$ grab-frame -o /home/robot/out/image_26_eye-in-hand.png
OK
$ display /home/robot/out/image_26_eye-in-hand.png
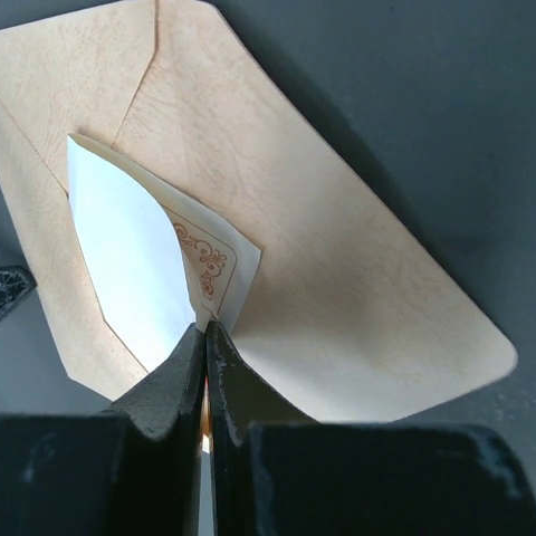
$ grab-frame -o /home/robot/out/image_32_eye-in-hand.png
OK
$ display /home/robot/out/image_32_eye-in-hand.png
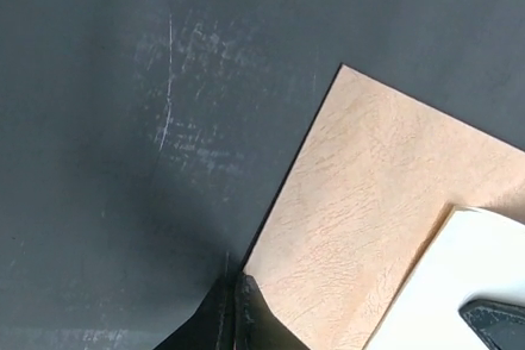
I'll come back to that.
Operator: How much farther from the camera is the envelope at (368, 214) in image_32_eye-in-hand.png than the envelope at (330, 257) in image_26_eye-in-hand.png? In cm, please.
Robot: 4.7 cm
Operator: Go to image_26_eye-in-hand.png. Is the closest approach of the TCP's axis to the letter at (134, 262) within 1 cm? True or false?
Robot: false
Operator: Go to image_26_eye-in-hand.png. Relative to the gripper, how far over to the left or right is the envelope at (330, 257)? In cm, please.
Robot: right 3.2 cm
